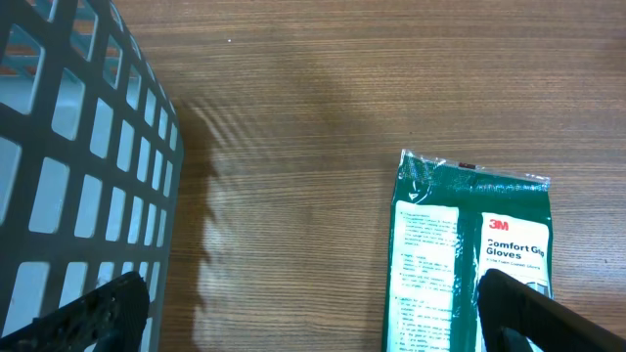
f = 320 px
> I'd like the distance from the camera to the spot at pixel (x=281, y=234).
(A) 274 millimetres
(B) 744 millimetres
(C) 452 millimetres
(D) 166 millimetres
(A) 274 millimetres
> I'd like the distance from the camera to the spot at pixel (x=316, y=322).
(A) 120 millimetres
(B) 56 millimetres
(C) 255 millimetres
(C) 255 millimetres
> I'd like the distance from the camera to the spot at pixel (x=264, y=288).
(A) 431 millimetres
(B) 262 millimetres
(B) 262 millimetres
> I'd like the distance from the camera to the spot at pixel (x=531, y=35).
(A) 674 millimetres
(B) 159 millimetres
(C) 328 millimetres
(D) 1388 millimetres
(C) 328 millimetres
